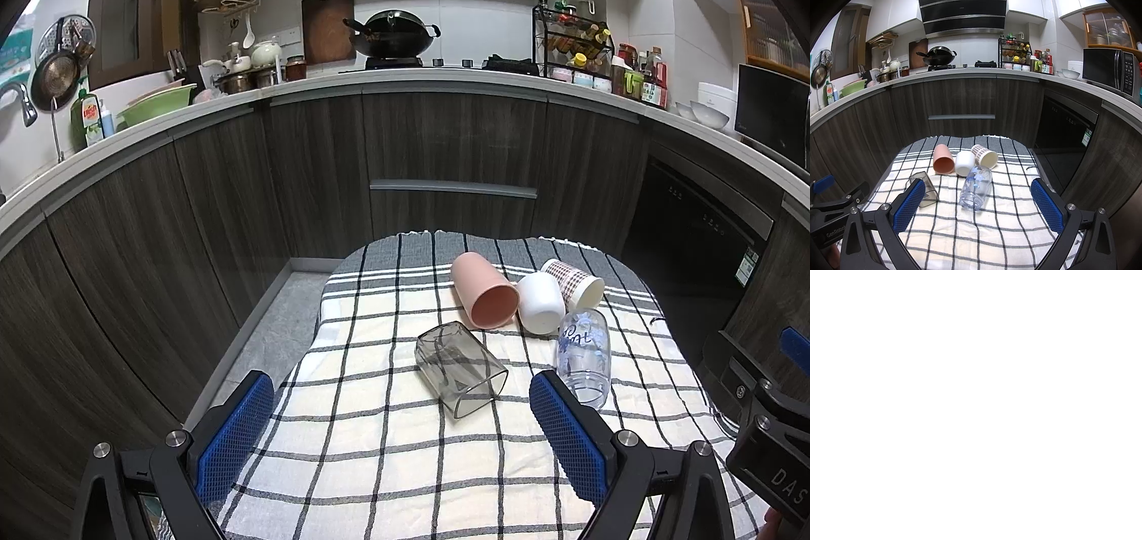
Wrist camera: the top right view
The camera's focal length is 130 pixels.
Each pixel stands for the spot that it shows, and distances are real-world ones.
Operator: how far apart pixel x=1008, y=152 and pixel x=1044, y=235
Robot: 36.9 cm
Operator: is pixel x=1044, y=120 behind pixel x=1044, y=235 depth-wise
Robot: yes
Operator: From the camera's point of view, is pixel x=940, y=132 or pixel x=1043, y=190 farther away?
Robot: pixel x=940, y=132
